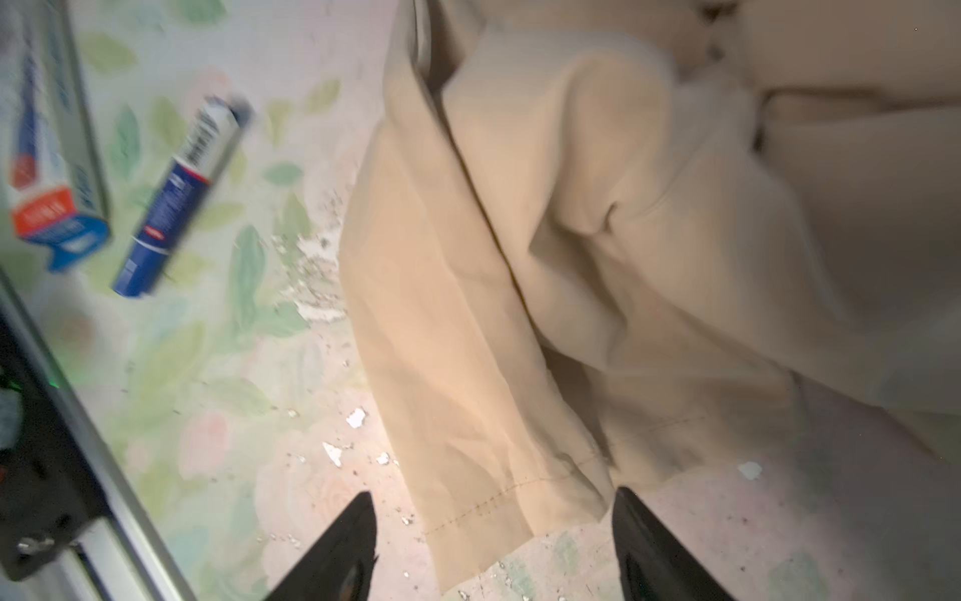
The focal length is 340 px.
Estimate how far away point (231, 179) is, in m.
0.223
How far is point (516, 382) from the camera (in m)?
0.154
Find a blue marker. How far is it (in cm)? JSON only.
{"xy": [181, 191], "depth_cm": 20.9}
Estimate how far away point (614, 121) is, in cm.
11.8
